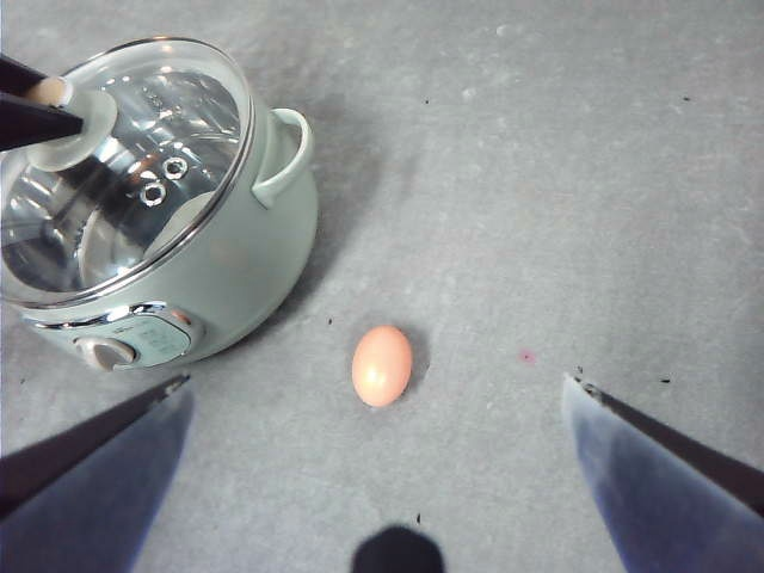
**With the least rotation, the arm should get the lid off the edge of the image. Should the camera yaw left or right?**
right

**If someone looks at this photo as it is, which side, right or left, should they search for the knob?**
left

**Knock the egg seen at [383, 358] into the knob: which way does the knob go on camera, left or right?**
left

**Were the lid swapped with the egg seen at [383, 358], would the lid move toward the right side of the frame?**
yes

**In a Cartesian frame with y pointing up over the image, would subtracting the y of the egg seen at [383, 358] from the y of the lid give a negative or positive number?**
positive

